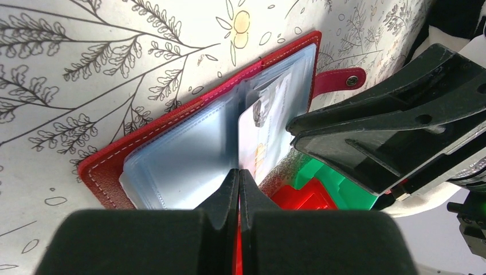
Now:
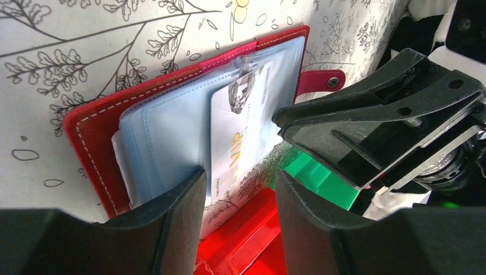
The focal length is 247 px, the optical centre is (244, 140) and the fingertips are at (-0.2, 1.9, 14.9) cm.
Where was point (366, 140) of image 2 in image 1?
[384, 146]
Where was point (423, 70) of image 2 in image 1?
[453, 67]
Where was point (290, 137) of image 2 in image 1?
[302, 147]
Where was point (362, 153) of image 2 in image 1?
[379, 161]
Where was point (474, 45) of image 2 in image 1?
out of view
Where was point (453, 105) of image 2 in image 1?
[481, 112]
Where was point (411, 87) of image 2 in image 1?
[438, 87]
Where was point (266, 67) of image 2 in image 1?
[273, 86]
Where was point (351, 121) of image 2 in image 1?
[365, 130]
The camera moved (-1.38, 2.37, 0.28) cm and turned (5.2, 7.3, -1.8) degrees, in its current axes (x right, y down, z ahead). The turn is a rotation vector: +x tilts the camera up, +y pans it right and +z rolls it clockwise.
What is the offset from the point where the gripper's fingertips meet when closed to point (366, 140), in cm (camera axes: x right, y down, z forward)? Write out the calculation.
Match in image 1: (384, 146)
Lens distortion: small
Without the rotation = (384, 146) rotated by (-5.2, -7.3, 1.8) degrees = (345, 171)
Disparity in y = 171 - 140 = 31 px
Pixels from centre = 171 - 140 = 31 px
Depth = (focal length · move down - pixels from centre · move ahead) / disparity = (247 · 2.37 - 31 · 0.28) / 31 = (585.39 - 8.68) / 31 = 576.71 / 31 = 18.6 cm
Right of the camera = (x - centre x) · depth / focal length = (366 - 244) · 18.6 / 247 = 9.2 cm
Down from the camera = (y - centre y) · depth / focal length = (140 - 140) · 18.6 / 247 = 0.0 cm
From the fingertips = (right, down, depth) - fingertips = (9.2, 0.0, 18.6) - (-0.2, 1.9, 14.9) = (9.4, -1.9, 3.7) cm
Would the fingertips close on that exact spot? no
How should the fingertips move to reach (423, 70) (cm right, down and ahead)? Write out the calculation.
Match in image 1: (453, 67)
Lens distortion: small
Without the rotation = (453, 67) rotated by (-5.2, -7.3, 1.8) degrees = (402, 102)
Disparity in y = 102 - 70 = 32 px
Pixels from centre = 102 - 140 = -38 px
Depth = (focal length · move down - pixels from centre · move ahead) / disparity = (247 · 2.37 - (-38) · 0.28) / 32 = (585.39 - (-10.64)) / 32 = 596.03 / 32 = 18.6 cm
Right of the camera ≈ 13.7 cm
Down from the camera ≈ -5.3 cm
From the fingertips = (right, down, depth) - fingertips = (13.7, -5.3, 18.6) - (-0.2, 1.9, 14.9) = (13.9, -7.2, 3.7) cm
Would the fingertips close on that exact spot? no
